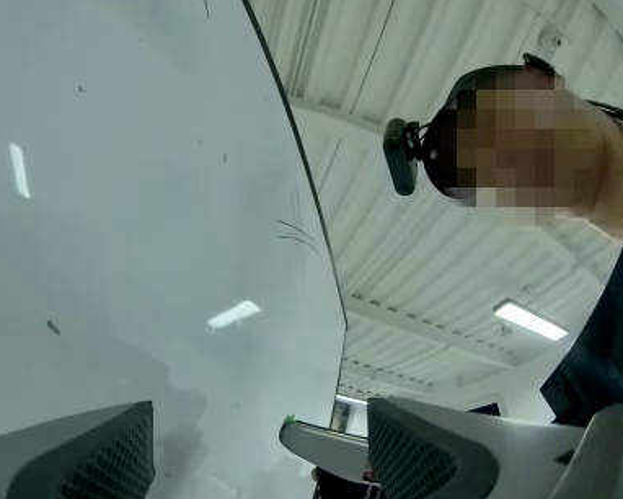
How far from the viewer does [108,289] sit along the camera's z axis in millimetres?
115

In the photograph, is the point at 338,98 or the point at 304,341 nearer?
the point at 304,341

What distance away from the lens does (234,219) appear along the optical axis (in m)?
0.259

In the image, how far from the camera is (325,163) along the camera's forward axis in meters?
1.869

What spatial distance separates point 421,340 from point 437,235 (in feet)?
6.468

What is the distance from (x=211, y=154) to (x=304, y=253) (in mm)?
293

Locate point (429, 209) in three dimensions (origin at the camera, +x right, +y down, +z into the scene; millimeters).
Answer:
(983, -343, 2020)

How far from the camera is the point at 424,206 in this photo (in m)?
2.003

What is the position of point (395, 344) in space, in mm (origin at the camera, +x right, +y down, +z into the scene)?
(1363, 1468, 3684)

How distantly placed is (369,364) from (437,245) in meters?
3.185

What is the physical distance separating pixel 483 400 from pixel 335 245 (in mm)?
4110

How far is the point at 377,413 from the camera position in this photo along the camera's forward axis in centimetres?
7.5

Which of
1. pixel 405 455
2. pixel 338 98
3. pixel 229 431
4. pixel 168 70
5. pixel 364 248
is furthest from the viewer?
pixel 364 248

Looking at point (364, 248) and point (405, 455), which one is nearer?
point (405, 455)

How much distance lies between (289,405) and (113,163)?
0.427 m

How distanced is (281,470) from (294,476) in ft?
0.364

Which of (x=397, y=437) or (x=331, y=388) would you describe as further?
(x=331, y=388)

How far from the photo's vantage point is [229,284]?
0.784ft

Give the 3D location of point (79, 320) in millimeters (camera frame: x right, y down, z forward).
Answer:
(-125, 36, 94)

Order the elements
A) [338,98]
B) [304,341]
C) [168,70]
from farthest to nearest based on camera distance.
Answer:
[338,98], [304,341], [168,70]

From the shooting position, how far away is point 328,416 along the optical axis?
0.678 m

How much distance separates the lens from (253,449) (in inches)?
9.90

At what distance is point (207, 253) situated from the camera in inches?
8.31
